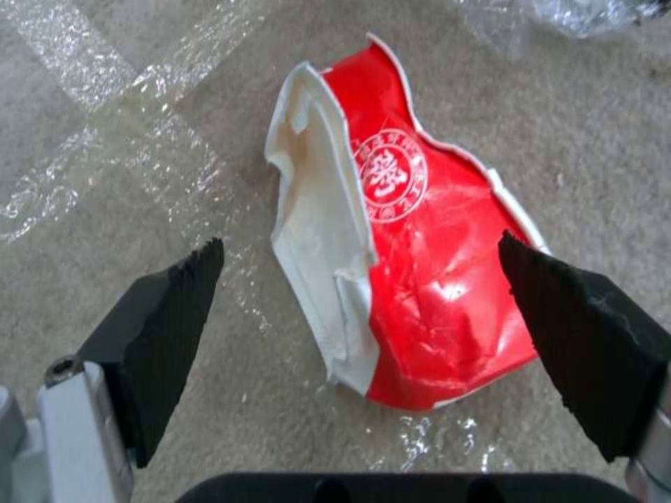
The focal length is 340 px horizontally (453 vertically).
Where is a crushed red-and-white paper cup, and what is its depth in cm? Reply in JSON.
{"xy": [412, 265], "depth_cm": 14.0}
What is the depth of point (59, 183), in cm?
21.1
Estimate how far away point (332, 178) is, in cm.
12.9
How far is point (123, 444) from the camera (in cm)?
7.1
